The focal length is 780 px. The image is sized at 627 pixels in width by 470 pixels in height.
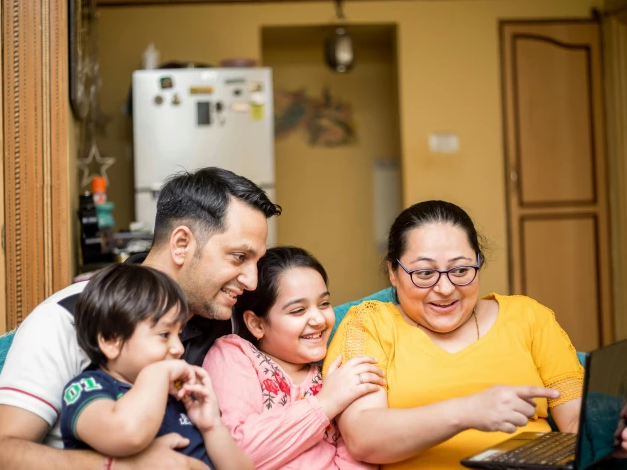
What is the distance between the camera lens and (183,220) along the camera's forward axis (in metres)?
1.67

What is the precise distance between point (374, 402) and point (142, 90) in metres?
3.63

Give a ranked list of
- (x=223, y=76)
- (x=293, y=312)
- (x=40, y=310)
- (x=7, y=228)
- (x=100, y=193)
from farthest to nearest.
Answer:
(x=223, y=76) → (x=100, y=193) → (x=7, y=228) → (x=293, y=312) → (x=40, y=310)

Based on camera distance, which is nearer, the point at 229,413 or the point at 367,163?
the point at 229,413

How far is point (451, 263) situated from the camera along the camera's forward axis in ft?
5.42

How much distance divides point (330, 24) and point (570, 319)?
8.75ft

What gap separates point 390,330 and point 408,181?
387cm

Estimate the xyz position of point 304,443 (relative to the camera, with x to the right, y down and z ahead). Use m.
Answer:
(-0.02, 0.41, 1.54)

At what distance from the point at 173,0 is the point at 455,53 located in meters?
2.01

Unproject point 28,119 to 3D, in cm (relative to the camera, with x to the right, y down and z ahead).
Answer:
(-106, -43, 291)

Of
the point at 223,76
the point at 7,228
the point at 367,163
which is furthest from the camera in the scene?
the point at 367,163

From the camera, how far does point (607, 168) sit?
18.0ft

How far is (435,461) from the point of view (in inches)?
62.1

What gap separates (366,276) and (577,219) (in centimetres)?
168

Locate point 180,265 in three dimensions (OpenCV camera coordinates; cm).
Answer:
(-28, 6, 164)

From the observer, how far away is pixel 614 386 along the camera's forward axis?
4.36 ft

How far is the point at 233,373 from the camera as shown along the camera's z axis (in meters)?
1.60

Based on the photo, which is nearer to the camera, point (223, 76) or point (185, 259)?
point (185, 259)

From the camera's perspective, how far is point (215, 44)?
544cm

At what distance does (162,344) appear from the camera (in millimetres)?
1358

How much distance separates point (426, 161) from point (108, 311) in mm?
4382

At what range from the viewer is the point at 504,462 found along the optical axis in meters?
1.27

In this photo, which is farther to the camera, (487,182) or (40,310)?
(487,182)
